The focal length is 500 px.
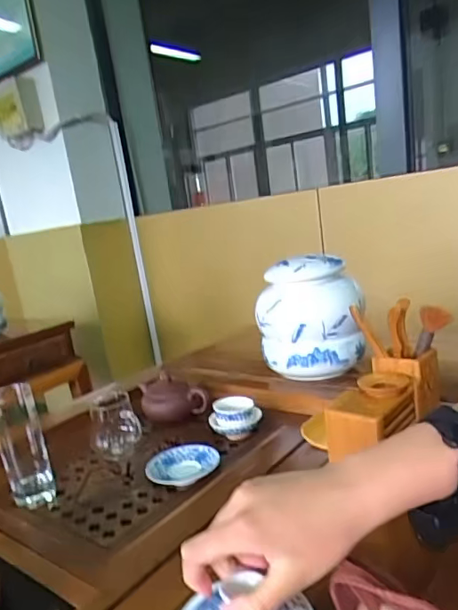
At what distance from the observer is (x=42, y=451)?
2.385ft

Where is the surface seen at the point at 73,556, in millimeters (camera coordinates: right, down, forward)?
(-176, 285, 549)

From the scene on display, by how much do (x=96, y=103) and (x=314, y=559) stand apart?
2.70 meters

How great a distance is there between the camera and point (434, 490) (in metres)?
0.32

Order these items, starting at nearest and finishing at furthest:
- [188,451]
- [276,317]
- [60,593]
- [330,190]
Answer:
[60,593]
[188,451]
[276,317]
[330,190]

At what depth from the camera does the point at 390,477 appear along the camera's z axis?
31.2cm

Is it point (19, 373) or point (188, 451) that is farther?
point (19, 373)

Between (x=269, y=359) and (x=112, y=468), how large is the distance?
33.7 cm

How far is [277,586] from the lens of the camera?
0.29 m

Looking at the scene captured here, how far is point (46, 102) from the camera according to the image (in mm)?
2491

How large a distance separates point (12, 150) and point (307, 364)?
2339 millimetres

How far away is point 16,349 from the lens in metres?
1.77

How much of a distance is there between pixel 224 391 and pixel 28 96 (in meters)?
2.23

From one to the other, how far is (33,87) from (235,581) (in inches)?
107.32

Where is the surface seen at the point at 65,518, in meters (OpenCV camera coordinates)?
(-0.216, 0.283, 0.644)

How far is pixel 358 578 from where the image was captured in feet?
0.95

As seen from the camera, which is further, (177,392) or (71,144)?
(71,144)

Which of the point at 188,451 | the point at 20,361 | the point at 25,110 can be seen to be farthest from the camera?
the point at 25,110

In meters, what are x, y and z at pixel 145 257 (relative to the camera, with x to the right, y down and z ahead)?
(-0.474, -0.264, 2.884)

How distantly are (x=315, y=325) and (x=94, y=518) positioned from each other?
46.3 centimetres

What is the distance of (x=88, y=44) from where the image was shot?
2428 mm

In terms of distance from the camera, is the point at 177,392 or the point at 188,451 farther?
the point at 177,392

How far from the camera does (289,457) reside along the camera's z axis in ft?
2.16
